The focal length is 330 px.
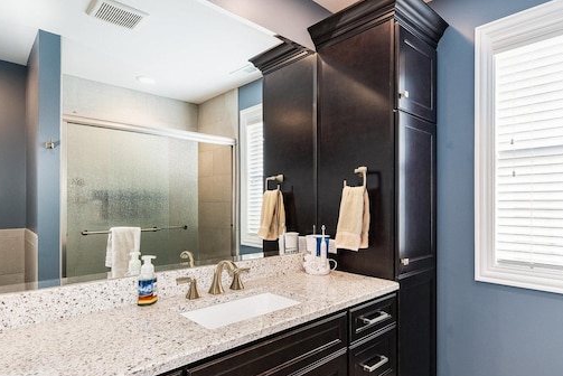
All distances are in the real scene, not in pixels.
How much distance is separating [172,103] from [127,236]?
66cm

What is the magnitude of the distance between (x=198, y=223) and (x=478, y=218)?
61.3 inches

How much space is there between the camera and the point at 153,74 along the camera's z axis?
1.63 meters

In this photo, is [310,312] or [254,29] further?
[254,29]

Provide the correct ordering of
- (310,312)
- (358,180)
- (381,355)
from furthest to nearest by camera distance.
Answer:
(358,180)
(381,355)
(310,312)

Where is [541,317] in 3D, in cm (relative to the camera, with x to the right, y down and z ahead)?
(136, 68, 160)

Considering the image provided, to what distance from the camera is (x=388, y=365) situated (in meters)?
1.65

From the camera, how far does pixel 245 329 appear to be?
111cm

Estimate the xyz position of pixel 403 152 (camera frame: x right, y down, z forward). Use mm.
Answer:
(668, -190, 1768)

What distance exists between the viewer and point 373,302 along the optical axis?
1568mm

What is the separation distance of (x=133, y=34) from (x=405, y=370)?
217cm

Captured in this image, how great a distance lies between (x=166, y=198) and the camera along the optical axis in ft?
5.38

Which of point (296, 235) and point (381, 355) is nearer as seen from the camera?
point (381, 355)

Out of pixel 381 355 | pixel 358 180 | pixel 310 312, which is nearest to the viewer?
pixel 310 312

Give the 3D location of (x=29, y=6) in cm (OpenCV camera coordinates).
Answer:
(-91, -66, 133)

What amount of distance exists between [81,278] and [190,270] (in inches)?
16.9

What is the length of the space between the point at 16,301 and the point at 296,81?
5.71ft

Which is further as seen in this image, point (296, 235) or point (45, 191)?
point (296, 235)

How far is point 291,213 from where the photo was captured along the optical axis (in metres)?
2.10

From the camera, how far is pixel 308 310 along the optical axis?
1299mm

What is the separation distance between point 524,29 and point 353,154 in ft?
3.66

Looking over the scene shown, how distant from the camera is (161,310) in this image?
135cm

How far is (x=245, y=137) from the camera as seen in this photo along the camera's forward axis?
77.0 inches
